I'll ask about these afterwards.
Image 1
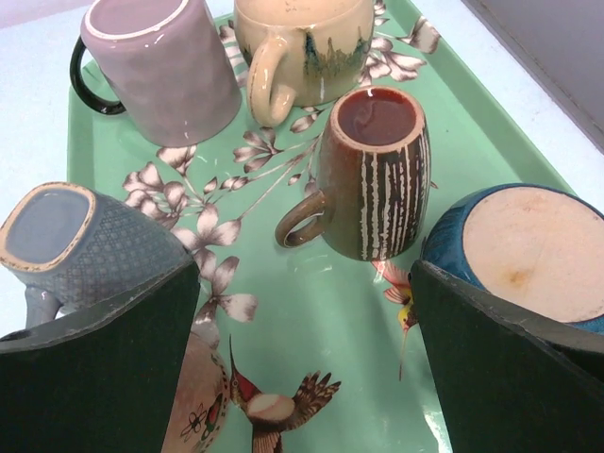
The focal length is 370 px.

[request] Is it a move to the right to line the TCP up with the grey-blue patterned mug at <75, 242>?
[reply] no
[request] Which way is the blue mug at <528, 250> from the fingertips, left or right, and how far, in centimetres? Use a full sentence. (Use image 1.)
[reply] The lateral shift required before the jaws line up with the blue mug at <528, 250> is 9.3 cm right.
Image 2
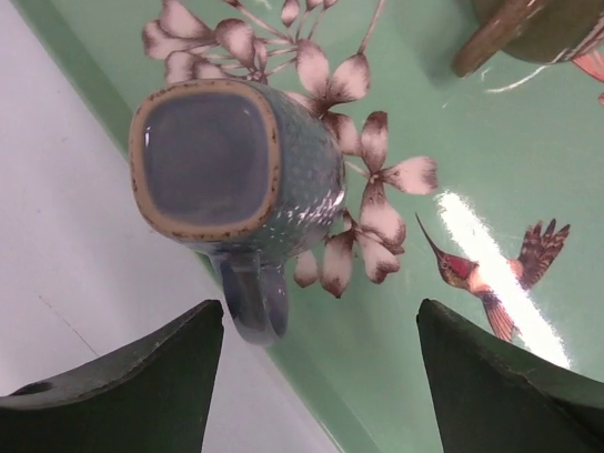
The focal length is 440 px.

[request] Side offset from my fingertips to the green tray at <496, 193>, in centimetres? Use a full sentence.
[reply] The left/right gap between the gripper fingers and the green tray at <496, 193> measures 7.8 cm right.
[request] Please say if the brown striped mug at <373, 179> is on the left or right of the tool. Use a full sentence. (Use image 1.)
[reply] Measured against the claw, the brown striped mug at <373, 179> lies right.
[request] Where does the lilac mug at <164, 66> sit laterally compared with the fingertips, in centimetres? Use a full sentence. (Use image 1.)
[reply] I need to move sideways to line up with the lilac mug at <164, 66>, and the move is 8.8 cm left.
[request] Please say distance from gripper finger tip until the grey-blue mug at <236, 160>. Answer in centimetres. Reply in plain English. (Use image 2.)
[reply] Straight-line range from the fingertips to the grey-blue mug at <236, 160>: 6.1 cm.
